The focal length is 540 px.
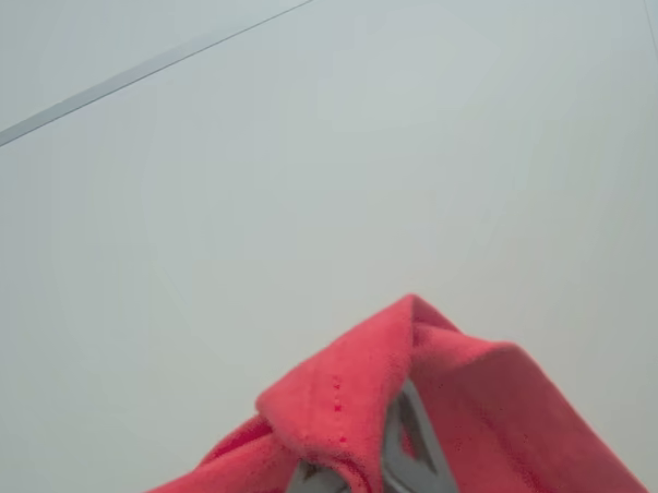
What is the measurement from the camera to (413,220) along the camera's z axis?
54.1cm

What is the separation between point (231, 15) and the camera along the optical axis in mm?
609

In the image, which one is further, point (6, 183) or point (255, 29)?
point (6, 183)

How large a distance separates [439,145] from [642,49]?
18.7 centimetres

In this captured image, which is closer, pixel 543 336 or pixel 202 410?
pixel 543 336

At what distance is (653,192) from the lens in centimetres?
46.5

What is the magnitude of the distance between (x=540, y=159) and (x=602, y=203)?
0.068 m

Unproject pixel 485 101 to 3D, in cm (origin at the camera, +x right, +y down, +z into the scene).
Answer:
(14.5, -13.2, 52.1)

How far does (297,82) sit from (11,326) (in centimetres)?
50.4

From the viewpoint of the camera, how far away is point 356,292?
553mm

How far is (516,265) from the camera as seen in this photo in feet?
1.649

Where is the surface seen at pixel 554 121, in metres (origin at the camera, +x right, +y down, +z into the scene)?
(0.203, -0.111, 0.497)

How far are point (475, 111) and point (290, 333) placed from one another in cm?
28.8

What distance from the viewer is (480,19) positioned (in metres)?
0.526

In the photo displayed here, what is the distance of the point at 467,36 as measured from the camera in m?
0.530

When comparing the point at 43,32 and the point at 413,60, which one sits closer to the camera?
the point at 413,60

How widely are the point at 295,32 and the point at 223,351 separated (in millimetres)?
346

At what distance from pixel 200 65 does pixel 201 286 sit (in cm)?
23.5

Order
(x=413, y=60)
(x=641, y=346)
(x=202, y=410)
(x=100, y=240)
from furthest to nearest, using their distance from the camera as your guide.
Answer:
(x=100, y=240)
(x=202, y=410)
(x=413, y=60)
(x=641, y=346)

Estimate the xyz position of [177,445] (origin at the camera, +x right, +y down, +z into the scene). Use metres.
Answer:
(-0.185, 0.240, 0.631)

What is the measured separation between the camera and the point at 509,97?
20.22 inches

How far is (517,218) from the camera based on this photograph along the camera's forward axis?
505 millimetres

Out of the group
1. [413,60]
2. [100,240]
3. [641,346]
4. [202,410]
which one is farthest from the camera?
[100,240]
